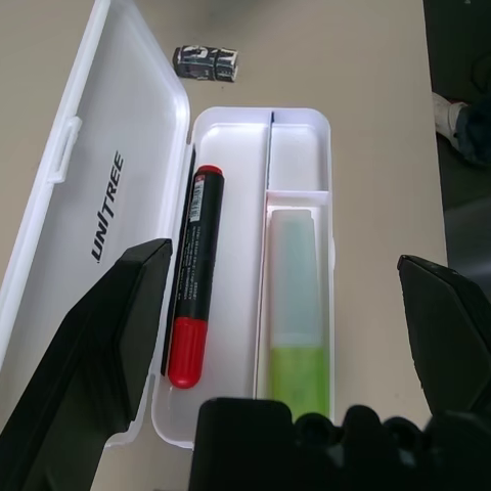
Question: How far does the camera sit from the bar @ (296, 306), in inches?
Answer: The depth is 8.5 inches.

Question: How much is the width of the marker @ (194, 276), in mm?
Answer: About 19 millimetres.

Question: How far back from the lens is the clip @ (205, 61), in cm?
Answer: Somewhere near 28.5 centimetres.

